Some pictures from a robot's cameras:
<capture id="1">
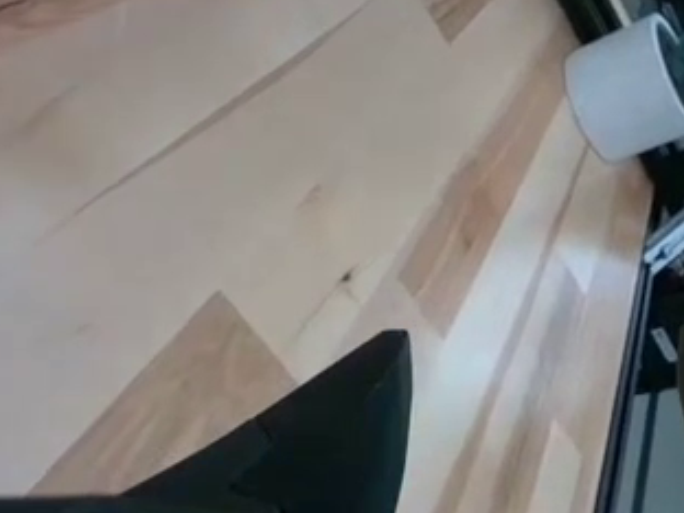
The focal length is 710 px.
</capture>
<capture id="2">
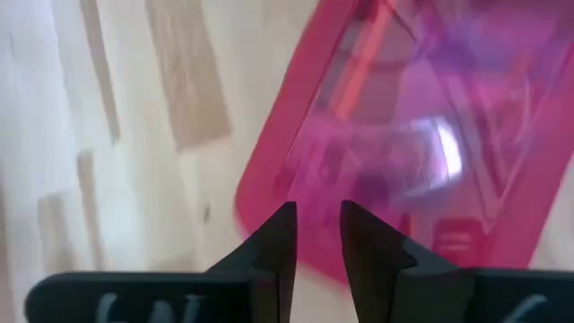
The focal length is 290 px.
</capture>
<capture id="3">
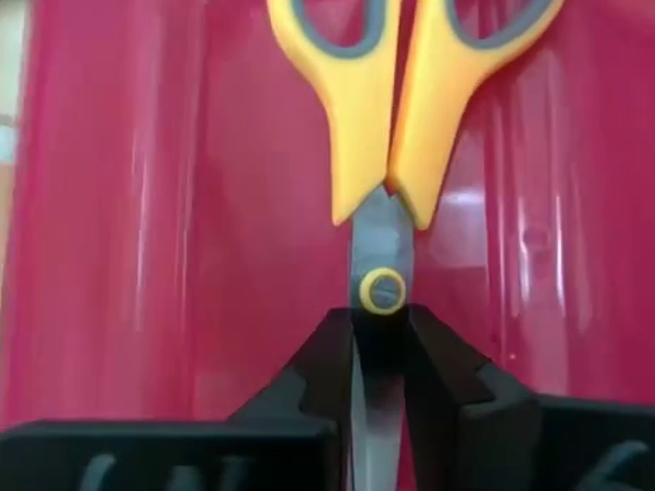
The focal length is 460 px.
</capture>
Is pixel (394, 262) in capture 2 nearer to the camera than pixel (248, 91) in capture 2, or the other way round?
Out of pixel (248, 91) in capture 2 and pixel (394, 262) in capture 2, closest to the camera is pixel (394, 262) in capture 2.
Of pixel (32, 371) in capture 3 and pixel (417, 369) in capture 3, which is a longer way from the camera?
Looking at pixel (32, 371) in capture 3 and pixel (417, 369) in capture 3, the one further back is pixel (32, 371) in capture 3.
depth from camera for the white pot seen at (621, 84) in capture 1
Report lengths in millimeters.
The white pot seen at (621, 84) in capture 1 has a depth from the camera of 492 mm.
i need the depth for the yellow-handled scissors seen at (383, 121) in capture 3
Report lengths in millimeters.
Seen from the camera, the yellow-handled scissors seen at (383, 121) in capture 3 lies at a depth of 97 mm.
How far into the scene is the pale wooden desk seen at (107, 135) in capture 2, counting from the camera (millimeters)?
Along the camera's viewing axis, the pale wooden desk seen at (107, 135) in capture 2 is 248 mm out.
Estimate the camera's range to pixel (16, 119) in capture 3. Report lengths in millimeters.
The distance from the camera to pixel (16, 119) in capture 3 is 151 mm.
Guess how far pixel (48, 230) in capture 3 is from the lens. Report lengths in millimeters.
The estimated depth of pixel (48, 230) in capture 3 from the camera is 140 mm.
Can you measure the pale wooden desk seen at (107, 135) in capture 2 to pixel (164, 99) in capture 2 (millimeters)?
In the real scene, the pale wooden desk seen at (107, 135) in capture 2 and pixel (164, 99) in capture 2 are separated by 60 mm, point to point.
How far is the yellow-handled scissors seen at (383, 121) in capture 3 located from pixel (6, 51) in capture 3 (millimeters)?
The yellow-handled scissors seen at (383, 121) in capture 3 and pixel (6, 51) in capture 3 are 143 mm apart.
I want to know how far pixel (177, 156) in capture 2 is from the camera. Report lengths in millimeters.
The z-distance from the camera to pixel (177, 156) in capture 2 is 232 mm.
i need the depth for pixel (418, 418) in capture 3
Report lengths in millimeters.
Looking through the camera, pixel (418, 418) in capture 3 is about 83 mm away.
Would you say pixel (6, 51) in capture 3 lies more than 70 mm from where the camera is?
yes
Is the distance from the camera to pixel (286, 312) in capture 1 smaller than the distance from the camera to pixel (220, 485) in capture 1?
no
